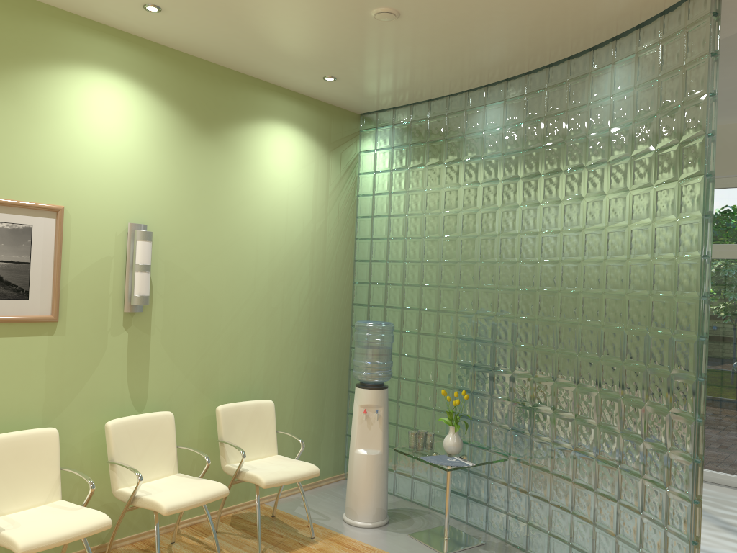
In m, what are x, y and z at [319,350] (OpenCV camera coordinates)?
(-0.43, 0.64, 5.56)

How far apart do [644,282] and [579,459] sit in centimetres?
122

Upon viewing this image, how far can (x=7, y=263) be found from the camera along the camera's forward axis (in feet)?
11.9

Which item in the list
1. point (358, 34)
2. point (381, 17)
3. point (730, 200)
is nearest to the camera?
point (381, 17)

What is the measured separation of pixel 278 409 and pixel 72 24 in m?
3.13

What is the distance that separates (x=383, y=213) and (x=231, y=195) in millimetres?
1444

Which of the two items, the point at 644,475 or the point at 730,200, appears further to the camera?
the point at 730,200

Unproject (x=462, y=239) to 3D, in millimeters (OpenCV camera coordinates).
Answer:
(738, -291, 5012)

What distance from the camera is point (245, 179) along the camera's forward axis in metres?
4.90

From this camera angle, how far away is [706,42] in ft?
10.4

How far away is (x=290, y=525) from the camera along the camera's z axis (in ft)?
15.3

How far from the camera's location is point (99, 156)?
4016 millimetres

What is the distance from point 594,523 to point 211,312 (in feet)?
9.58

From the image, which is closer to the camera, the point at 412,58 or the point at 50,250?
the point at 50,250

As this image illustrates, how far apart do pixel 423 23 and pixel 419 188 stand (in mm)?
1764

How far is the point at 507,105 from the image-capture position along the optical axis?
4719mm

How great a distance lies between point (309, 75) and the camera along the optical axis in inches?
191

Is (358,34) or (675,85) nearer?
(675,85)

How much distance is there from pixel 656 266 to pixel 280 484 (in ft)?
8.79

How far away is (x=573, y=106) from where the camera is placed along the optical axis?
4180 mm

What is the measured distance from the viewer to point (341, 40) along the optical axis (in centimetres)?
411

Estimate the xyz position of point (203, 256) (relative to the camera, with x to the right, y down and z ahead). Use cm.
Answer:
(-120, -14, 462)

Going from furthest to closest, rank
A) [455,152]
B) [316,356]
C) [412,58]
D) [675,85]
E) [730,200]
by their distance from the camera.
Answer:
[730,200], [316,356], [455,152], [412,58], [675,85]
